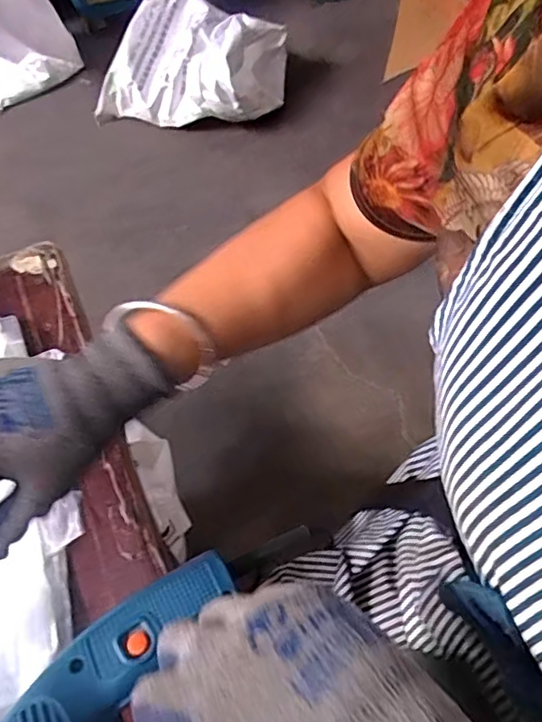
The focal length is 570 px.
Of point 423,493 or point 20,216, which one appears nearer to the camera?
point 423,493

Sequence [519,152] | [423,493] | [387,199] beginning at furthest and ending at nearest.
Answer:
1. [423,493]
2. [387,199]
3. [519,152]

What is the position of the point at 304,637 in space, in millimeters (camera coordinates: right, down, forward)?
(13, 104, 222)

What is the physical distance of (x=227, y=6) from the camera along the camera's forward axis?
2.046 meters

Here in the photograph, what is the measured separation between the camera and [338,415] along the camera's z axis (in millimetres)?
1231

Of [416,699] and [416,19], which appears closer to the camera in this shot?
[416,699]

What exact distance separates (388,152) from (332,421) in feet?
3.141

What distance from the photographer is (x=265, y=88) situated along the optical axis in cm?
169.7

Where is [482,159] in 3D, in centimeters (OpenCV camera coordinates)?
(9.3, -8.8, 24.2)

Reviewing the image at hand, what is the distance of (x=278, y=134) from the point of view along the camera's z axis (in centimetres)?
177.8

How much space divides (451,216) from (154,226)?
4.652ft

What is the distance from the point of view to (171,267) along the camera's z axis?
1.622m

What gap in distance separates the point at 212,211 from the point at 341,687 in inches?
62.88

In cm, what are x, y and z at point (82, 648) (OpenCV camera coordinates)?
(-11.0, 16.6, 34.4)

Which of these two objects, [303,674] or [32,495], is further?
[32,495]

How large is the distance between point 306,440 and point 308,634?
1011 mm

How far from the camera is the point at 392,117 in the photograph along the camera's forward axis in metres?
0.309

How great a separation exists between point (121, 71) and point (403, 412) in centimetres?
132.5

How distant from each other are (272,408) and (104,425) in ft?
3.003

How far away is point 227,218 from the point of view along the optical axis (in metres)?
1.686

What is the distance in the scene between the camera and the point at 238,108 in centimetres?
163.7

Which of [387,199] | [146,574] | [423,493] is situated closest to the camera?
[387,199]

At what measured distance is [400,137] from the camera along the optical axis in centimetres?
30.6
